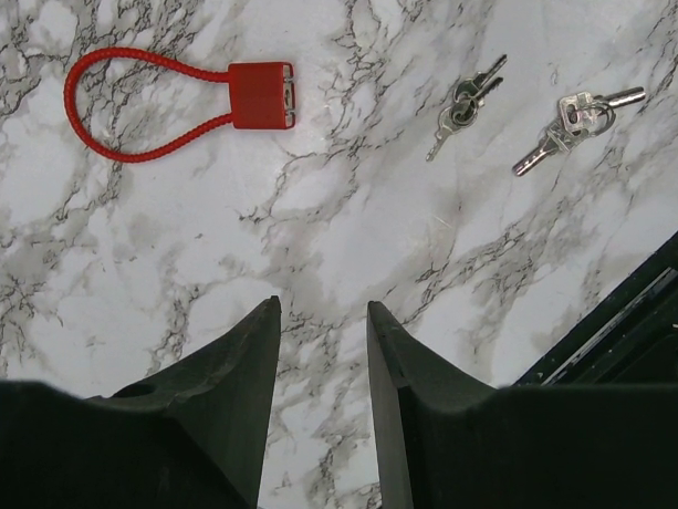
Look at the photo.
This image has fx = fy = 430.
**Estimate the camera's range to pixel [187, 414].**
about 6.2 cm

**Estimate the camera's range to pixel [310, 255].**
about 28.1 cm

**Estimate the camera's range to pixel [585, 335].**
about 28.5 cm

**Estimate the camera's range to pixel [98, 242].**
about 29.7 cm

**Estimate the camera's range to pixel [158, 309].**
about 31.4 cm

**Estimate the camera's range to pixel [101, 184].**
about 27.8 cm

